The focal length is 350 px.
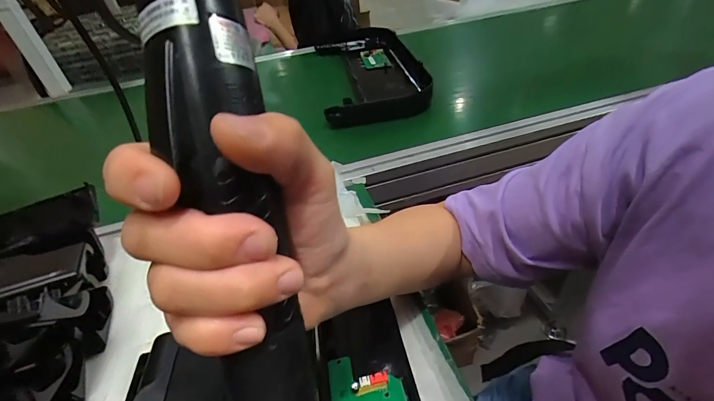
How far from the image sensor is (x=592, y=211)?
23.9 cm

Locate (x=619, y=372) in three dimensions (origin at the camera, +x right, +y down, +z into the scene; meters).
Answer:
(0.170, 0.111, 0.227)

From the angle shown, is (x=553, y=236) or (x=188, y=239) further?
(x=553, y=236)

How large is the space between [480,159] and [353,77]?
1.310 ft

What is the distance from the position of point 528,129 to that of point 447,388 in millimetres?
417

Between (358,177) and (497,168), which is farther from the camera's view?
(497,168)

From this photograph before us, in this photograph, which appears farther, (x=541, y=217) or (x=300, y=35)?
(x=300, y=35)

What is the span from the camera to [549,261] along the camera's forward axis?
0.288 metres

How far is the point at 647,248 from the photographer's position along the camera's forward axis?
21.4 cm

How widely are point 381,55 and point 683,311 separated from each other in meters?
0.795

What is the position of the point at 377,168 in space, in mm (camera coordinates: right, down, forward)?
(30, -48, 513)

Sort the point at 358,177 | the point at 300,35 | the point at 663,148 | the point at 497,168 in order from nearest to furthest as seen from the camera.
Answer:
the point at 663,148, the point at 358,177, the point at 497,168, the point at 300,35

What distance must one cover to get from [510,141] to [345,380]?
0.432 metres

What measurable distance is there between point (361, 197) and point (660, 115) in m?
0.320

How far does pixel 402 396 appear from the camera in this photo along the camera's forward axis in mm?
259

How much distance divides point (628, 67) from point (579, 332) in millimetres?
812

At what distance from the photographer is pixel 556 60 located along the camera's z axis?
1.202 meters

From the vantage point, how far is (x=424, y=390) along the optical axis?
276mm

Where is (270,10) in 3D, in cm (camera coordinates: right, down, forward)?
(-32.8, -72.2, 132.9)

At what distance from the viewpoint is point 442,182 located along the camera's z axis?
1.843 feet

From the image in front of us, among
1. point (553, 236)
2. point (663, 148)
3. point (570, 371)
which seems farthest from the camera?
point (570, 371)

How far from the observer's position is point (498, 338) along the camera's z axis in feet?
3.569

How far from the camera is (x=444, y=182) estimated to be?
1.846 feet
